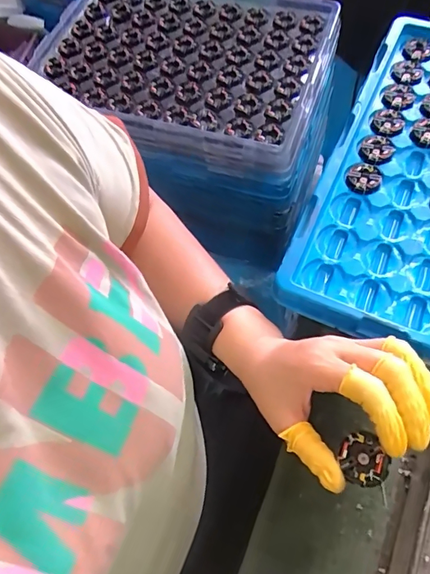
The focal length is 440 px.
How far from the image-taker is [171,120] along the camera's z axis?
1.752 ft

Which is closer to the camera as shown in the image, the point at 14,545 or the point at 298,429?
the point at 14,545

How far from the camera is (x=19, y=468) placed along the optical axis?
0.226 meters

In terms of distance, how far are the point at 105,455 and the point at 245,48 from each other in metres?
0.534

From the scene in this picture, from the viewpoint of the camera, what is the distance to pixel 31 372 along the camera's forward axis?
0.771 feet

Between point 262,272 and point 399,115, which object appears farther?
point 262,272

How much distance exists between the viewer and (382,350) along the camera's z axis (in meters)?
0.282

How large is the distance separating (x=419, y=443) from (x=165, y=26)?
61.3 centimetres

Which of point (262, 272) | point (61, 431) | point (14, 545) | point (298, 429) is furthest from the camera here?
point (262, 272)

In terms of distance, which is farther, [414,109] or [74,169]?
[414,109]

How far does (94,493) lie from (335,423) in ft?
0.609

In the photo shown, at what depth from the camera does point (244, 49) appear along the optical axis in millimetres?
576

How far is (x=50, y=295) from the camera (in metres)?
0.237

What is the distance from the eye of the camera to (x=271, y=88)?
542 mm

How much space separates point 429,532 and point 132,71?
22.96 inches

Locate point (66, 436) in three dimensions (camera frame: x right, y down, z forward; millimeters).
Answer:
(-84, 84, 250)

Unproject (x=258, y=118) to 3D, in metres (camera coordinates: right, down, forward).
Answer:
(0.052, -0.202, 0.523)

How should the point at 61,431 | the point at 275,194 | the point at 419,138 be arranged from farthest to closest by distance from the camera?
the point at 275,194 → the point at 419,138 → the point at 61,431

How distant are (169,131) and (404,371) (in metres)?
0.389

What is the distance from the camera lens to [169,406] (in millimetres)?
301

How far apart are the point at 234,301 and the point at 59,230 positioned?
168mm

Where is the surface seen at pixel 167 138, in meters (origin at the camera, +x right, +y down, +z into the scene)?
(-0.057, -0.180, 0.531)

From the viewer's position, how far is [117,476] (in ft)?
0.885
